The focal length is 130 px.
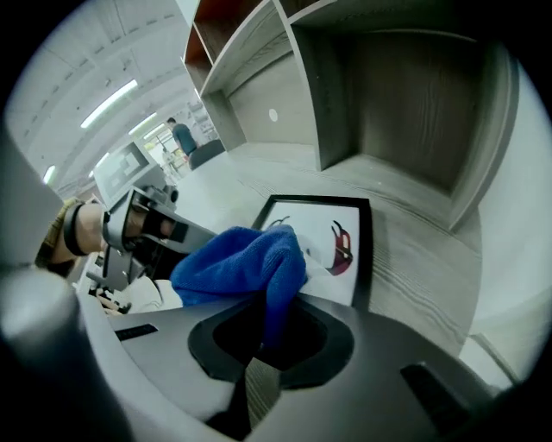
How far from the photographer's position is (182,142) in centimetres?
236.4

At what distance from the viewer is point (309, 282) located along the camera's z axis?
0.118 meters

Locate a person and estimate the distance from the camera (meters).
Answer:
(182, 134), 2.247 meters

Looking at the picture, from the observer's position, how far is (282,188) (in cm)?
24.9

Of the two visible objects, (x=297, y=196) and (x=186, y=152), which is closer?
(x=297, y=196)

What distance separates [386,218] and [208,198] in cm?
38.1

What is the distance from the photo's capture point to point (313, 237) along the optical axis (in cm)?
15.2

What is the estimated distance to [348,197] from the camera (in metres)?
0.173

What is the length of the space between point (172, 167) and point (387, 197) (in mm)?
5136

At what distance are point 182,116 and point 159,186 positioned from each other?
4774mm

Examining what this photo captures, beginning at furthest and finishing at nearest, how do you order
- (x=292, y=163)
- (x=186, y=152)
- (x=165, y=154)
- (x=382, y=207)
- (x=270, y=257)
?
(x=165, y=154)
(x=186, y=152)
(x=292, y=163)
(x=382, y=207)
(x=270, y=257)

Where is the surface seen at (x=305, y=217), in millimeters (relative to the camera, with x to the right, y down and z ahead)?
(40, -8, 176)

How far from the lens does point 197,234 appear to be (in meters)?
0.117

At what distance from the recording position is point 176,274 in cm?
8.9

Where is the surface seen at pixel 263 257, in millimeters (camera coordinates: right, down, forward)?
(-11, 29, 106)

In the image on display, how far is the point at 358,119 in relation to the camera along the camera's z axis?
216mm

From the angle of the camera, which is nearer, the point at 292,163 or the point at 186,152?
the point at 292,163

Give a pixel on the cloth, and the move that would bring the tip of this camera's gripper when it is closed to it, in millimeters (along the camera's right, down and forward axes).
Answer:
[242, 263], offset (-21, -19, -4)

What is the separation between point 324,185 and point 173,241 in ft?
0.769
